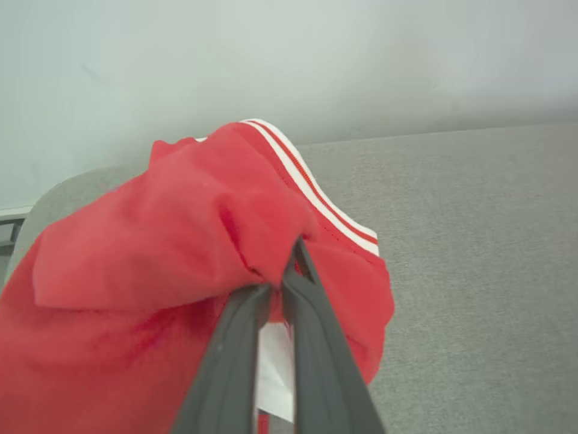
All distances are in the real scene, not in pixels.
* **the spot at pixel <437, 14>–the spot at pixel <427, 56> distance:** 5 centimeters
* **the spot at pixel <547, 82> z-depth:** 42 centimeters
* **distance between the spot at pixel <132, 67> and the spot at pixel <247, 51>:** 14 centimeters
* **farther object (the spot at pixel <545, 381> | the spot at pixel <132, 67>):** the spot at pixel <132, 67>
